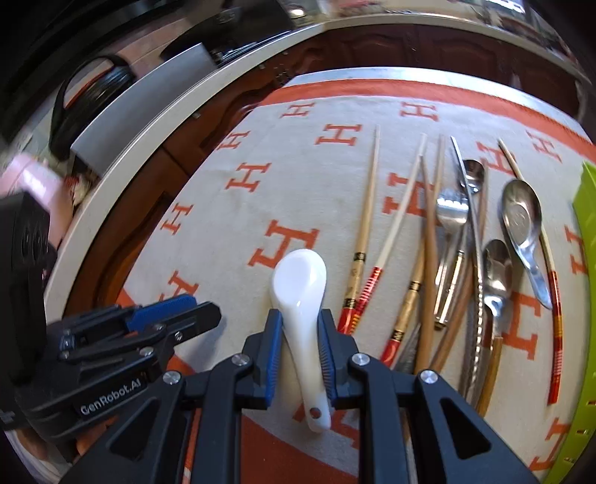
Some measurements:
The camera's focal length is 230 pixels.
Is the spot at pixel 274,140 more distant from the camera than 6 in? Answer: yes
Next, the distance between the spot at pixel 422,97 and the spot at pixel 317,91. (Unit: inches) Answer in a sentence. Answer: The straight-line distance between the spot at pixel 422,97 and the spot at pixel 317,91 is 6.9 in.
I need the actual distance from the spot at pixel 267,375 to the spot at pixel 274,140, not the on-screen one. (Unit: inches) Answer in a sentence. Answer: distance from the spot at pixel 267,375 to the spot at pixel 274,140 is roughly 10.5 in
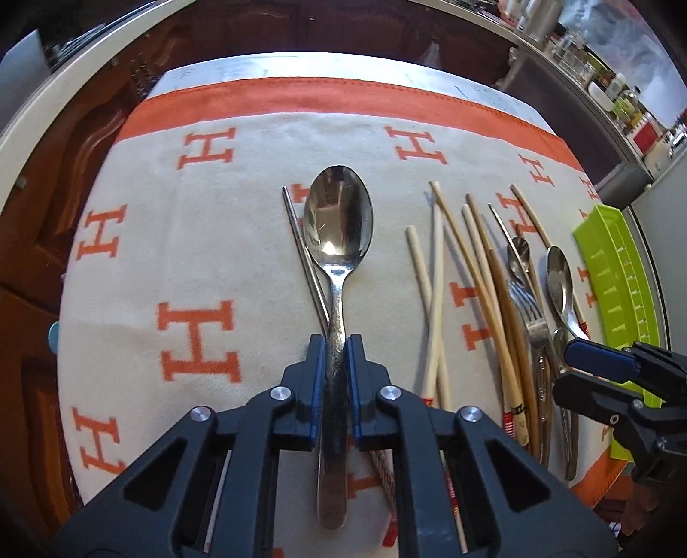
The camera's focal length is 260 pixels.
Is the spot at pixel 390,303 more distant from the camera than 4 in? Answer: yes
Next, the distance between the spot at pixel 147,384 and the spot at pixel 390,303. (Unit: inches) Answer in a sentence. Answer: The straight-line distance between the spot at pixel 147,384 and the spot at pixel 390,303 is 5.8 in.
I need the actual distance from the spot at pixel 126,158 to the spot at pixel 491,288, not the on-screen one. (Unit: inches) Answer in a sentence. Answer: distance from the spot at pixel 126,158 to the spot at pixel 491,288 is roughly 12.3 in
